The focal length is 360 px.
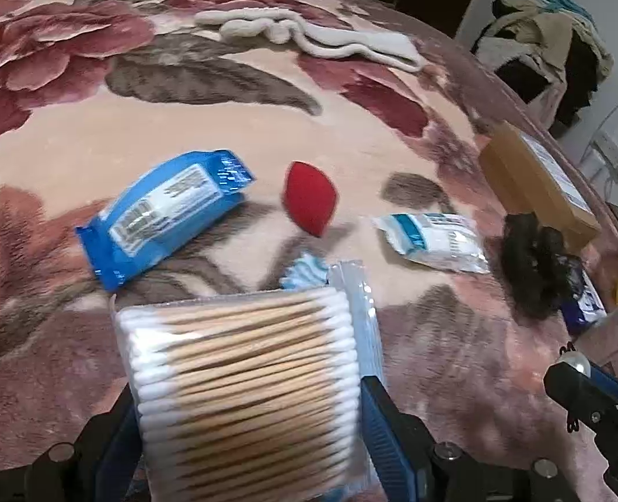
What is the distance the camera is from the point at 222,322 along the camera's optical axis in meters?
0.096

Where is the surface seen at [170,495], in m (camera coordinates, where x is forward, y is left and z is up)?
(0.076, 0.036, -0.066)

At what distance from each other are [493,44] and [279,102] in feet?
5.148

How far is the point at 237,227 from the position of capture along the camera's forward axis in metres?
0.251

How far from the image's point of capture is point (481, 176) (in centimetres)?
42.7

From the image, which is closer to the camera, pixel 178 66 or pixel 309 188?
pixel 309 188

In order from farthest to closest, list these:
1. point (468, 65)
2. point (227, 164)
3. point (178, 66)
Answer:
point (468, 65)
point (178, 66)
point (227, 164)

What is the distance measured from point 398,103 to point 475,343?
0.333 m

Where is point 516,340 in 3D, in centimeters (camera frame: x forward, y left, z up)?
(26.8, -18.3, -7.0)

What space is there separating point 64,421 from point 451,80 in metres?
0.740

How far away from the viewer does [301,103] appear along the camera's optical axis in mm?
379

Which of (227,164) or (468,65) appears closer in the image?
(227,164)

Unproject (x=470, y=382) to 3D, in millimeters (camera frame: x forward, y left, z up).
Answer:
(239, -125, -94)

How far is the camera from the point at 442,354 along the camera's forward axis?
0.249 m

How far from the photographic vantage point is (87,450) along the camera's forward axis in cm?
6.2

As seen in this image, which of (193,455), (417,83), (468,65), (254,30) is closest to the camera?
(193,455)

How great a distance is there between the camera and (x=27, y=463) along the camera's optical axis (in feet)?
0.412

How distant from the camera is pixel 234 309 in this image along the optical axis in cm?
10.0

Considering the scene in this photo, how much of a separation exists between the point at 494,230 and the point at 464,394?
0.186 m

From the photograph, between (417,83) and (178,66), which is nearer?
(178,66)

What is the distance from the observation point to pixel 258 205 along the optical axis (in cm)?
26.6

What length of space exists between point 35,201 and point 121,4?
0.660 meters

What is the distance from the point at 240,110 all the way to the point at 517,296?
32.8 centimetres
